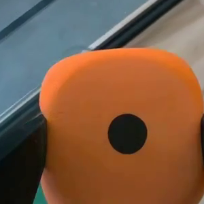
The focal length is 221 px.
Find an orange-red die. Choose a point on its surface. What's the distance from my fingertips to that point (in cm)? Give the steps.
Where the fingertips would meet: at (124, 121), depth: about 11.0 cm
Orange-red die: at (122, 126), depth: about 9.5 cm
Forward = object depth - fingertip depth = 9.5 - 11.0 = -1.5 cm
Right of the fingertips: about -0.2 cm
Down from the fingertips: about -0.1 cm
Distance = sqrt(forward^2 + right^2 + down^2) = sqrt((-1.5)^2 + (-0.2)^2 + (-0.1)^2) = 1.5 cm
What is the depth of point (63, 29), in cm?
145.4
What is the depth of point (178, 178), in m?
0.094
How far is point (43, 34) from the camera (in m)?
1.475
